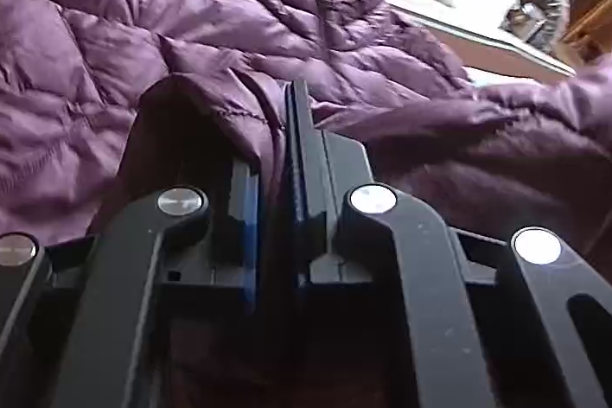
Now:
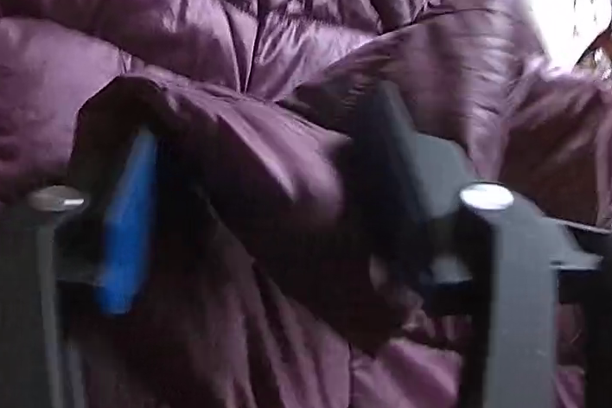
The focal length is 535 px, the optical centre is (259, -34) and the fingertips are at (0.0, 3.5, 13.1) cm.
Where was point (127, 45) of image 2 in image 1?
[58, 0]
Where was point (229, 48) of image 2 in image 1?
out of view
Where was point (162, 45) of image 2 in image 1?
out of view
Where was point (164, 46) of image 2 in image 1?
out of view
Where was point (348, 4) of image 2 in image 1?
out of view
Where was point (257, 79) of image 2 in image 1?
[143, 16]
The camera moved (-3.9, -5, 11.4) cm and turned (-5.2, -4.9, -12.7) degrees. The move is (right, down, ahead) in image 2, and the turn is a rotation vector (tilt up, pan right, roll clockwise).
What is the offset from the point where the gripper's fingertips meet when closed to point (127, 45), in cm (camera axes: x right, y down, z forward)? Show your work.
Same point in image 1: (58, 0)
Lens distortion: small
Corrected for the turn = (58, 0) rotated by (5.2, 4.9, 12.7) degrees = (111, -87)
Disparity in y = -87 − 45 = -132 px
Pixels from centre = -87 − (-34) = -53 px
Depth = (focal length × move down − pixels from centre × move ahead) / disparity = (535 × (-5) − (-53) × 11.4) / (-132) = (-2675 − (-604.2)) / (-132) = -2070.8 / (-132) = 15.7 cm
Right of the camera = (x − centre x) × depth / focal length = (127 − 259) × 15.7 / 535 = -3.9 cm
Down from the camera = (y − centre y) × depth / focal length = (45 − (-34)) × 15.7 / 535 = 2.3 cm
From the fingertips = (right, down, depth) − fingertips = (-3.9, 2.3, 15.7) − (0.0, 3.5, 13.1) = (-3.9, -1.2, 2.6) cm
Would closing now pinch that exact spot? no
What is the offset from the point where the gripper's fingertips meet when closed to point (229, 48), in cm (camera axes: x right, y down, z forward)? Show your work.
Same point in image 1: out of view, so can't triangulate
Depth ≈ 17.2 cm
Right of the camera = (x − centre x) × depth / focal length = (229 − 259) × 17.2 / 535 = -1.0 cm
Down from the camera = (y − centre y) × depth / focal length = (48 − (-34)) × 17.2 / 535 = 2.6 cm
From the fingertips = (right, down, depth) − fingertips = (-1.0, 2.6, 17.2) − (0.0, 3.5, 13.1) = (-1.0, -0.9, 4.1) cm
Would closing now pinch that exact spot? no
